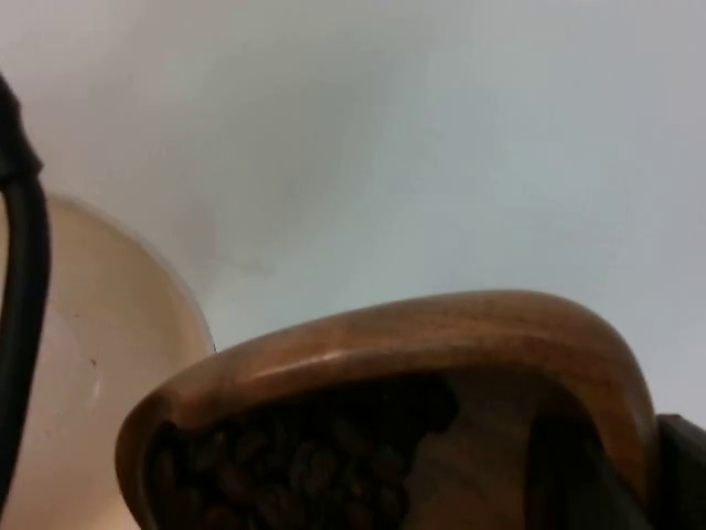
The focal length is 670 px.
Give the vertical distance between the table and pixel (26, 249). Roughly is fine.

Its height is 22 cm.

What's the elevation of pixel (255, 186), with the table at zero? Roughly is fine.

Its height is 0 cm.

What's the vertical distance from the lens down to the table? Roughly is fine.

The camera is at 33 cm.

